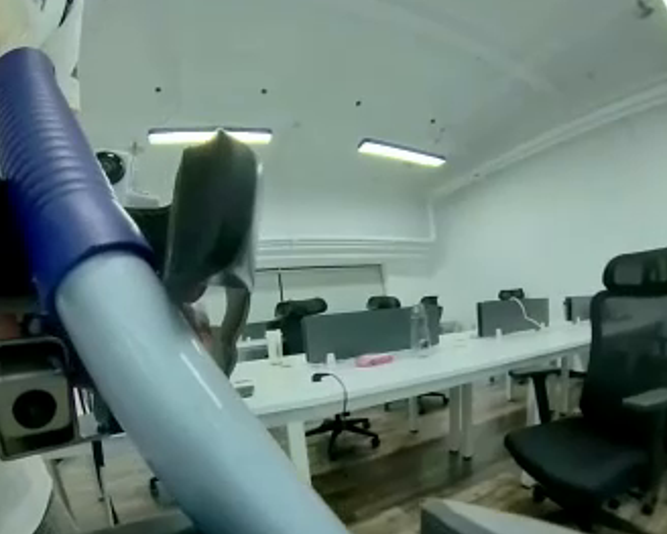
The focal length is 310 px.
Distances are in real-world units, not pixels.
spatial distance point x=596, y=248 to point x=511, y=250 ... 1.18 meters.
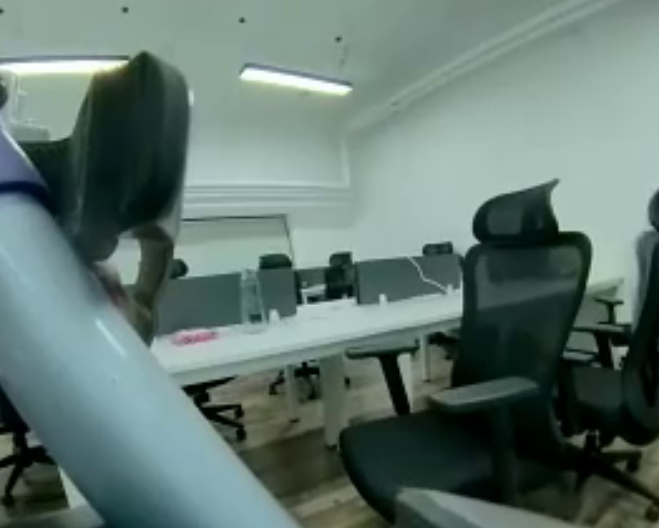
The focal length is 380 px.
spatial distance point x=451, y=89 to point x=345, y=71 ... 1.33 meters.
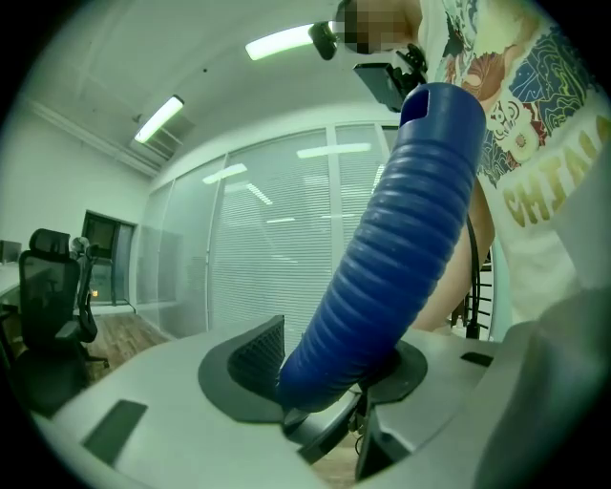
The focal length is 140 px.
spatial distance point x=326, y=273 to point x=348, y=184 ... 0.71 meters.
